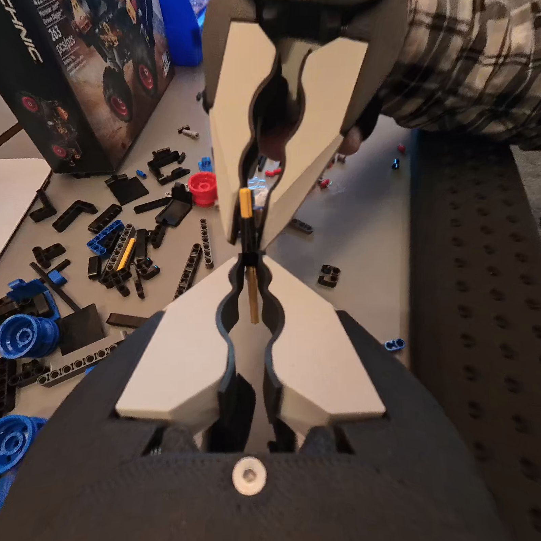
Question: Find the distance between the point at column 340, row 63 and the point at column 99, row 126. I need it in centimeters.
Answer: about 25.5 centimeters

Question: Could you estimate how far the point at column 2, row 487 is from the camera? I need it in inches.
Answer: about 5.4 inches

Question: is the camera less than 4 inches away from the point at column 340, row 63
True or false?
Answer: false

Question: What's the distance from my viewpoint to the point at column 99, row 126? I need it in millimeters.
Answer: about 274 millimeters

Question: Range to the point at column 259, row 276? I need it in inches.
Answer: about 5.0 inches

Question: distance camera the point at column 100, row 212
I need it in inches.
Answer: about 10.9 inches

